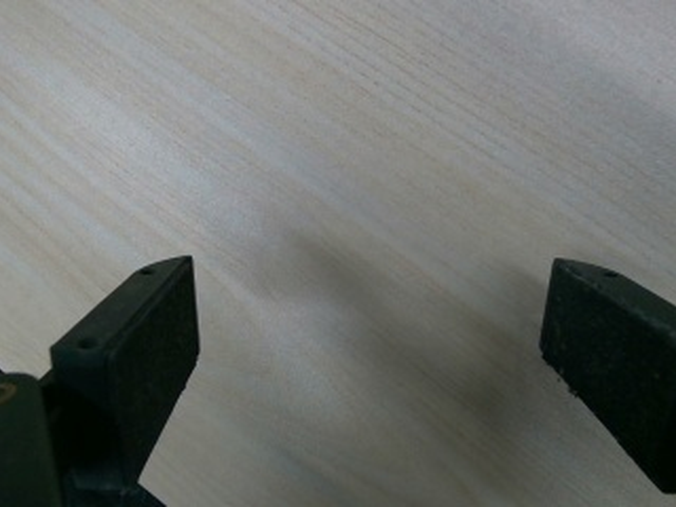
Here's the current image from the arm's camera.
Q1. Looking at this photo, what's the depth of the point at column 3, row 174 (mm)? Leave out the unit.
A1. 140

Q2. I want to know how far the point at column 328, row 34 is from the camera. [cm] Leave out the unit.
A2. 11.5

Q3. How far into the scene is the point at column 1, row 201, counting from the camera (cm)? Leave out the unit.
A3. 14.2

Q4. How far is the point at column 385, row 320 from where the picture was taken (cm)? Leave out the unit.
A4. 12.5

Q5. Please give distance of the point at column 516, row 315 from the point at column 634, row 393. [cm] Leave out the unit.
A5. 4.8

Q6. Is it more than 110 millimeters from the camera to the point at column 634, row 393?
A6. No.

